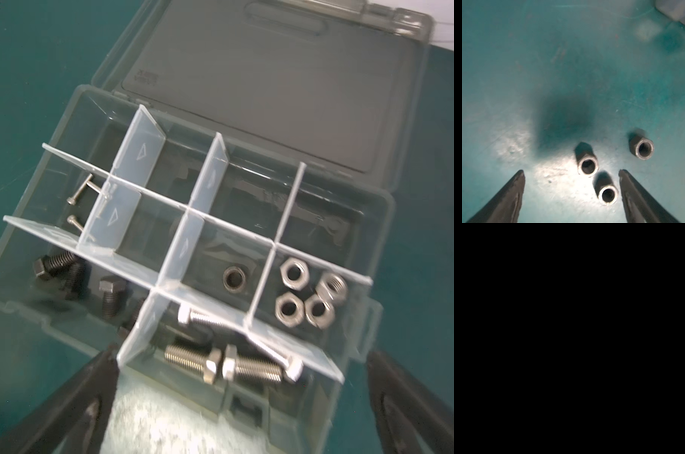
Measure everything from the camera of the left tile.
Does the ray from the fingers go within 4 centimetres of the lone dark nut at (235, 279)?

Nope

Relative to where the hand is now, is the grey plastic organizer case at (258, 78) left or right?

Right

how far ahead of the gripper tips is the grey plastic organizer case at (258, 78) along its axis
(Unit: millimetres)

249 millimetres

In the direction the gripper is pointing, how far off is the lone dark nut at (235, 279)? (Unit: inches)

5.1 inches

